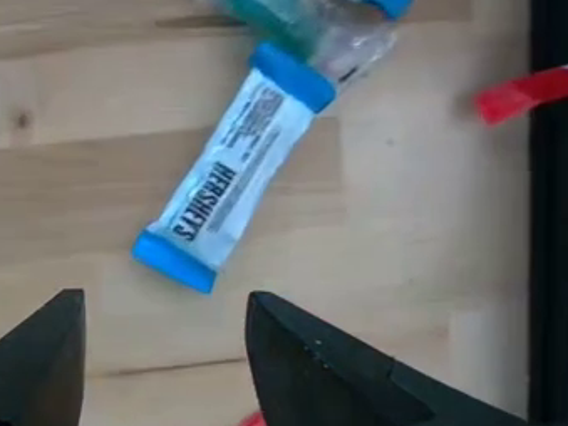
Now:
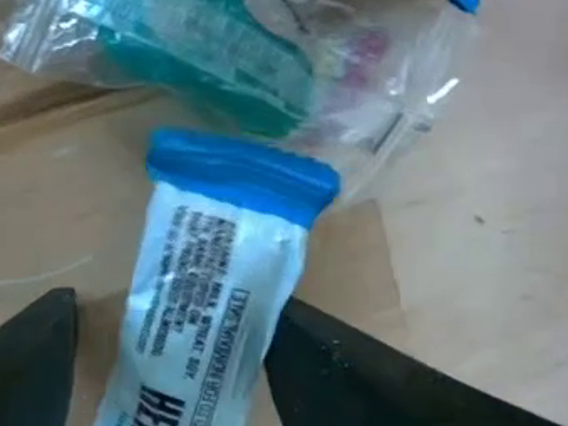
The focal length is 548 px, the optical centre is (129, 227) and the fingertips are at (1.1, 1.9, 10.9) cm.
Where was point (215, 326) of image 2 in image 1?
[261, 140]
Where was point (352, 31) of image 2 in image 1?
[341, 20]
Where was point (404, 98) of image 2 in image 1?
[360, 57]
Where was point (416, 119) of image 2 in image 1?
[363, 68]
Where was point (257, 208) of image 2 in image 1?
[294, 95]
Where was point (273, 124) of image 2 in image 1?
[301, 53]
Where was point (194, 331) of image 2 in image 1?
[251, 139]
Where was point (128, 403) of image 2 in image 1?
[205, 171]
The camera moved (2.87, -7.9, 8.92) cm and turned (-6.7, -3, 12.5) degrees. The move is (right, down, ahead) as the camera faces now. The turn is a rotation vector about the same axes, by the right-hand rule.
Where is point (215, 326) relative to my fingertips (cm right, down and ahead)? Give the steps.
Same point in image 1: (261, 140)
Lens distortion: small
Without the rotation = (261, 140) rotated by (6.7, 3, -12.5) degrees = (266, 40)
Parallax in y = 40 - 326 = -286 px
Pixels from centre = 40 - 227 = -187 px
Depth = (focal length * move down - pixels from centre * move ahead) / parallax = (548 * (-7.9) - (-187) * 8.92) / (-286) = (-4329.2 - (-1668.04)) / (-286) = -2661.16 / (-286) = 9.3 cm
Right of the camera = (x - centre x) * depth / focal length = (215 - 129) * 9.3 / 548 = 1.5 cm
Down from the camera = (y - centre y) * depth / focal length = (326 - 227) * 9.3 / 548 = 1.7 cm
Offset = (right, down, depth) - fingertips = (1.5, 1.7, 9.3) - (1.1, 1.9, 10.9) = (0.4, -0.2, -1.6) cm
Between the fingers? yes
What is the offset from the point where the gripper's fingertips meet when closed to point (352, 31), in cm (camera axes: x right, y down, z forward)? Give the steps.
Same point in image 1: (341, 20)
Lens distortion: small
Without the rotation = (341, 20) rotated by (6.7, 3, -12.5) degrees = (327, -111)
Parallax in y = -111 - 31 = -142 px
Pixels from centre = -111 - 227 = -338 px
Depth = (focal length * move down - pixels from centre * move ahead) / parallax = (548 * (-7.9) - (-338) * 8.92) / (-142) = (-4329.2 - (-3014.96)) / (-142) = -1314.24 / (-142) = 9.3 cm
Right of the camera = (x - centre x) * depth / focal length = (352 - 129) * 9.3 / 548 = 3.8 cm
Down from the camera = (y - centre y) * depth / focal length = (31 - 227) * 9.3 / 548 = -3.3 cm
Offset = (right, down, depth) - fingertips = (3.8, -3.3, 9.3) - (1.1, 1.9, 10.9) = (2.7, -5.2, -1.6) cm
Between the fingers? no
